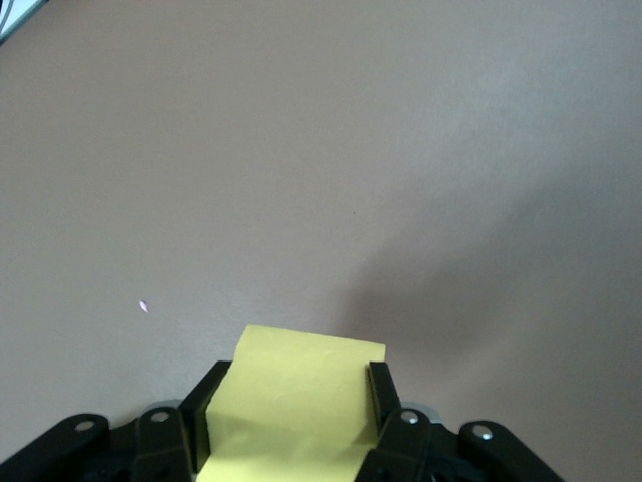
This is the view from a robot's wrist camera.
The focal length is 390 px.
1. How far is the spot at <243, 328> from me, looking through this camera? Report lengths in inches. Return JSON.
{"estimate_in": 11.2}
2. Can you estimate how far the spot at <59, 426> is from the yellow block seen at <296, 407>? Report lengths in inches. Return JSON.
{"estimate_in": 2.6}
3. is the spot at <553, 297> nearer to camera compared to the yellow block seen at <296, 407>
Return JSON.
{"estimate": false}
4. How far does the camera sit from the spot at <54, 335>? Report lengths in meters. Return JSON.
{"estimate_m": 0.303}
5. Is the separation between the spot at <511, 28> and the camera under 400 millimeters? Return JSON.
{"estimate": true}
